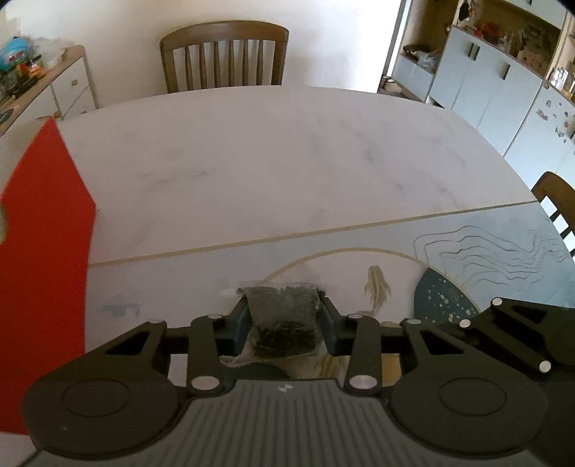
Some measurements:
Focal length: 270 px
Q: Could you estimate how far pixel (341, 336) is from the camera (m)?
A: About 0.098 meters
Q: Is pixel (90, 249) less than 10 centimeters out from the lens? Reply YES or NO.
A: NO
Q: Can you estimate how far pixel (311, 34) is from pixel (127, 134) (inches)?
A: About 36.6 inches
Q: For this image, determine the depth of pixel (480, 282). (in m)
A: About 0.206 meters
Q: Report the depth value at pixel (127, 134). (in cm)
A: About 28.6 centimeters
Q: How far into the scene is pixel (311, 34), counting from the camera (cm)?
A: About 84.0 centimeters
